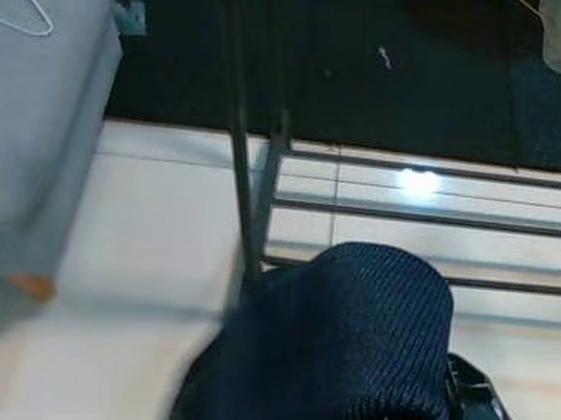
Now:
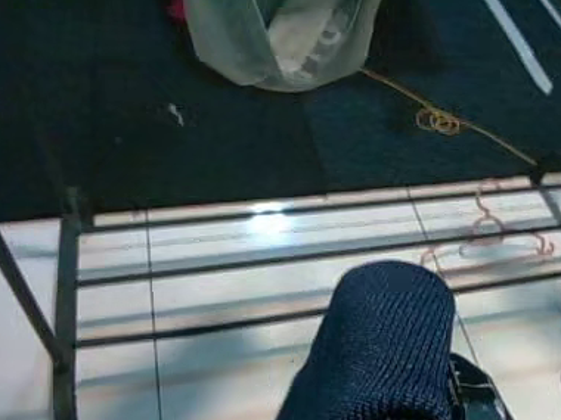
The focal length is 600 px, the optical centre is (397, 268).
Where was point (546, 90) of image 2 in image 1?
out of view
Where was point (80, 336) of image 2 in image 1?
[267, 252]
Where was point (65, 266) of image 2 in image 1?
[266, 182]
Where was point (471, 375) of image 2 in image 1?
on the gripper
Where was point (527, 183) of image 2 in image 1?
out of view
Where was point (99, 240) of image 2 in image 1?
[295, 165]
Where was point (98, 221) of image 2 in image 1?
[295, 146]
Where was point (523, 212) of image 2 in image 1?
out of view
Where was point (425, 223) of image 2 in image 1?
out of view
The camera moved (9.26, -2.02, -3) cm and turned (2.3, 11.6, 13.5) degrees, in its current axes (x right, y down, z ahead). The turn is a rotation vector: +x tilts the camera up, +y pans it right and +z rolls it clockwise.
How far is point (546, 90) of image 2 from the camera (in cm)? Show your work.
In image 1: out of view, so can't triangulate
Depth ≈ 149.4 cm
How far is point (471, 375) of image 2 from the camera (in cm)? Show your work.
In image 1: it moves with the camera, so can't triangulate
Depth ≈ 9.2 cm
